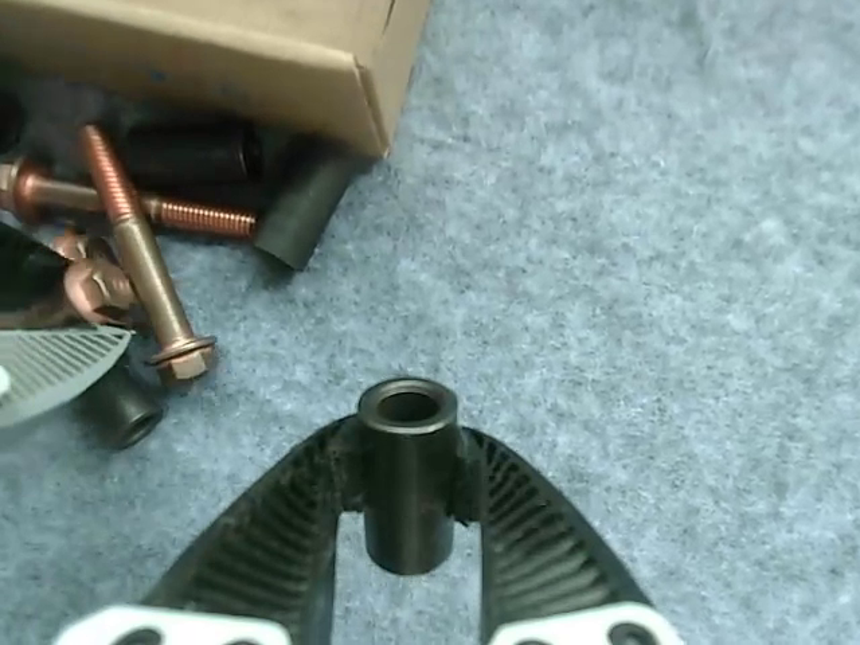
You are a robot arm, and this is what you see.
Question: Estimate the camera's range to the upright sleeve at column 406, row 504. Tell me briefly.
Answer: Around 11.4 cm.

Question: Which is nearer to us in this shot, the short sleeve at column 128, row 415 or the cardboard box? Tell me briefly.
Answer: The cardboard box is in front.

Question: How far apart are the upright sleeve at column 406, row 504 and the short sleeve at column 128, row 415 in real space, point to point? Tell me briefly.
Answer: Approximately 9.6 cm.

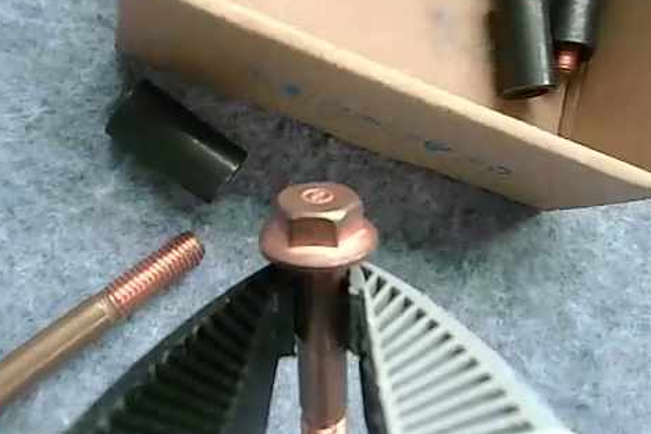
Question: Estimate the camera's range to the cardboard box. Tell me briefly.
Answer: Around 16.5 cm.

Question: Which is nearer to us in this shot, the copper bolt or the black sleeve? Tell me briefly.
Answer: The copper bolt is in front.

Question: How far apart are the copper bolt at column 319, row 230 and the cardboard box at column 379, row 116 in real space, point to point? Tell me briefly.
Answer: Approximately 6.6 cm.

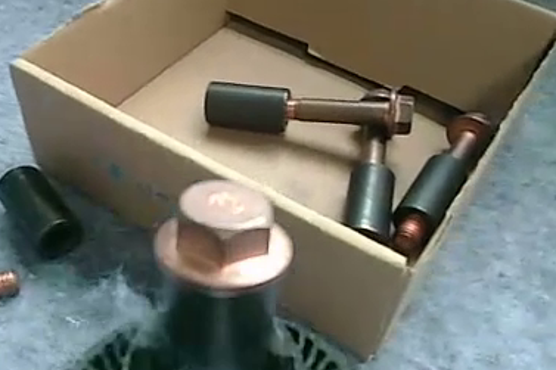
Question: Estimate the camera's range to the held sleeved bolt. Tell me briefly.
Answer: Around 9.6 cm.

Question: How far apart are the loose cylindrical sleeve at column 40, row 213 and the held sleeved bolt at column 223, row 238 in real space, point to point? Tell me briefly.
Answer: Approximately 15.3 cm.

